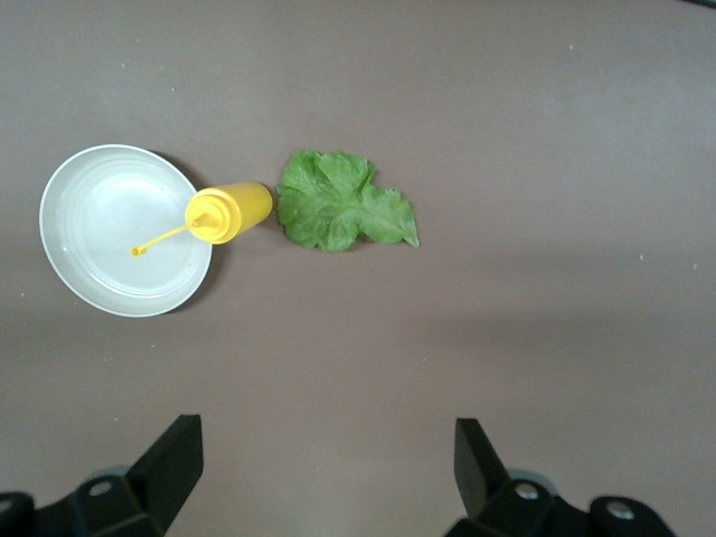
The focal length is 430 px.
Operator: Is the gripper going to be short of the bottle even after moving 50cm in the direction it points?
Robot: no
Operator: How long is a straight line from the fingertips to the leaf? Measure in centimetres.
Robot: around 35.3cm
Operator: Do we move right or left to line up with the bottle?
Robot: left
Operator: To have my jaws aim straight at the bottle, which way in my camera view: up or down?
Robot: up
